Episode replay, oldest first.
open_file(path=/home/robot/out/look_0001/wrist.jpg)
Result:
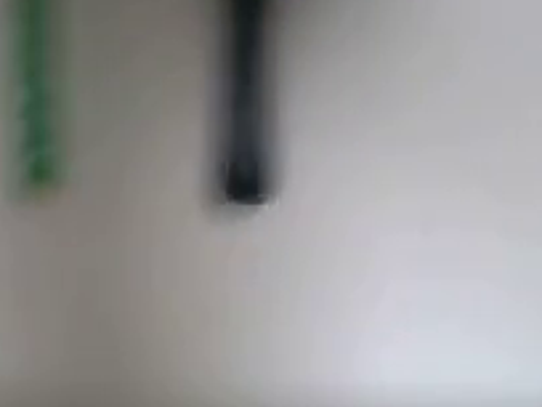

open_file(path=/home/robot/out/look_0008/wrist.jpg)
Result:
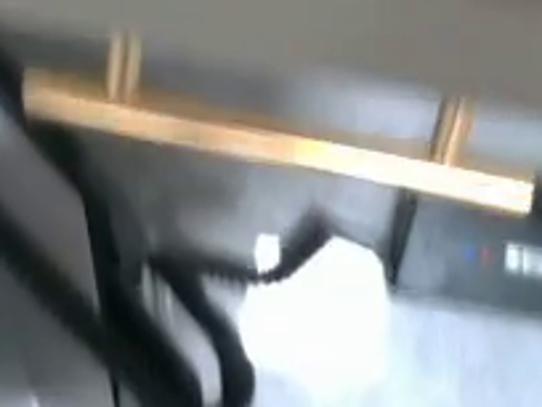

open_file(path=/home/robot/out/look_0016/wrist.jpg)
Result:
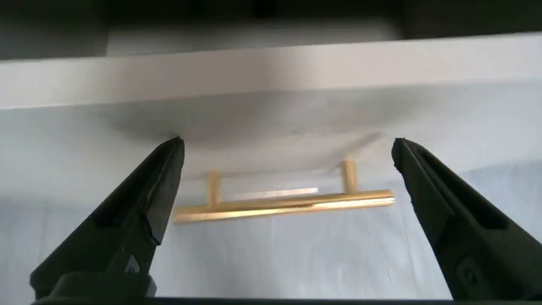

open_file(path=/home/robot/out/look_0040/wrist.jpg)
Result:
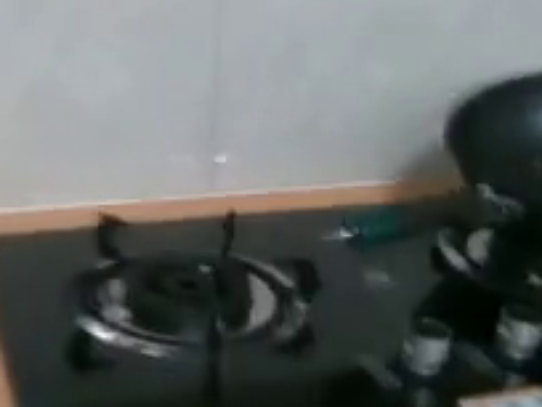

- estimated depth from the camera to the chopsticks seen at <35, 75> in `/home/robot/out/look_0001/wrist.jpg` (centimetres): 31
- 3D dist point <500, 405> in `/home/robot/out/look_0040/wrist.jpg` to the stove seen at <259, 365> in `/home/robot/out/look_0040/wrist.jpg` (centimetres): 19
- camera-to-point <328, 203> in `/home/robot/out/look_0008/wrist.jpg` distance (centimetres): 73
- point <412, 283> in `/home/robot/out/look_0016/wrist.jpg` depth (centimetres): 61
